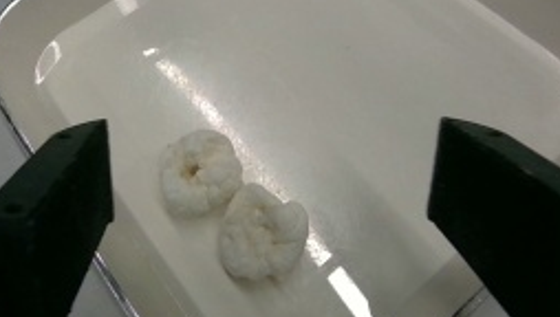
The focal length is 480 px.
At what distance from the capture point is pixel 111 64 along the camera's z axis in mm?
153

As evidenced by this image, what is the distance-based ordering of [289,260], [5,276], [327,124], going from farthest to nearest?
[327,124], [289,260], [5,276]

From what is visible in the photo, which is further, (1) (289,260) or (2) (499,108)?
(2) (499,108)

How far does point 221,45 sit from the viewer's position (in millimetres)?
156

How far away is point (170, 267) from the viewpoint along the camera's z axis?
127 millimetres

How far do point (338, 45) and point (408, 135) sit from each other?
0.122 feet

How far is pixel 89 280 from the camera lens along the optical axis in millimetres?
127

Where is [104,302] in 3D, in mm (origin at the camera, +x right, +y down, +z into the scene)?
(-46, 38, 125)

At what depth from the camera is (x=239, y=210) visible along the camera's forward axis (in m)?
0.124

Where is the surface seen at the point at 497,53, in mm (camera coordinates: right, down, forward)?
(67, -33, 155)

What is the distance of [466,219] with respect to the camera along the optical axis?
0.089 meters

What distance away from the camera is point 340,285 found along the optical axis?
126mm

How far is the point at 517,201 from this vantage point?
76mm

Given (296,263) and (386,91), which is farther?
(386,91)

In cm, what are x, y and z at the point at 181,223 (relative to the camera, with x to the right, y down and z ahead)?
(-2.7, 1.8, 13.2)

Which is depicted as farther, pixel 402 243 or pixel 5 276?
pixel 402 243

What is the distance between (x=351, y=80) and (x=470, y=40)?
0.041 m

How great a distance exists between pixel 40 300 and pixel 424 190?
0.338 ft

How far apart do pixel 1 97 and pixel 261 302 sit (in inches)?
3.63

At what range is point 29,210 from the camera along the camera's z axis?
6.1 centimetres

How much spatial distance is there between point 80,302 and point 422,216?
0.093m

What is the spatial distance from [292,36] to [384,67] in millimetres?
31

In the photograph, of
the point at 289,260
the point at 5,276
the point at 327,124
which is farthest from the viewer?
the point at 327,124
